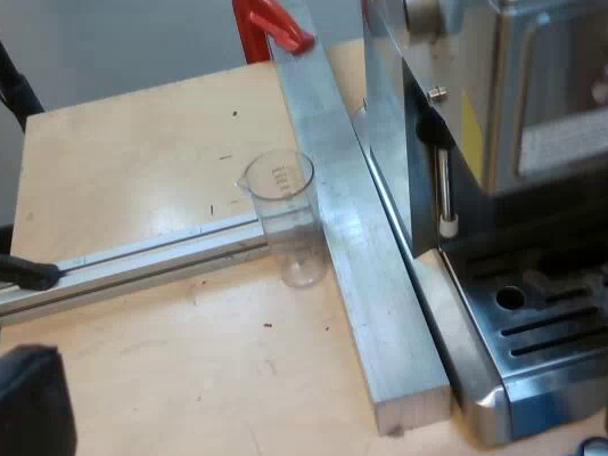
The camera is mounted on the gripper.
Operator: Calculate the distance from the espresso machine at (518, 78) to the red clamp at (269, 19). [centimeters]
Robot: The segment joining the espresso machine at (518, 78) and the red clamp at (269, 19) has a length of 49.4 cm.
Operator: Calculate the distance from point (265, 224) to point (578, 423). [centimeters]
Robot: The segment joining point (265, 224) and point (578, 423) has a length of 25.6 cm.
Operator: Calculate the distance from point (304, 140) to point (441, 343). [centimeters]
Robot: The segment joining point (304, 140) and point (441, 343) has a length of 23.3 cm.
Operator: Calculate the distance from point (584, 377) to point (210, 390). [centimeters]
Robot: The segment joining point (584, 377) and point (210, 390) has a length of 26.5 cm.
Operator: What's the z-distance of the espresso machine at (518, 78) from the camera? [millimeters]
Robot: Looking through the camera, the espresso machine at (518, 78) is about 256 mm away.
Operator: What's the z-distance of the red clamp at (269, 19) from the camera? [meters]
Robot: In camera coordinates, the red clamp at (269, 19) has a depth of 0.710 m.
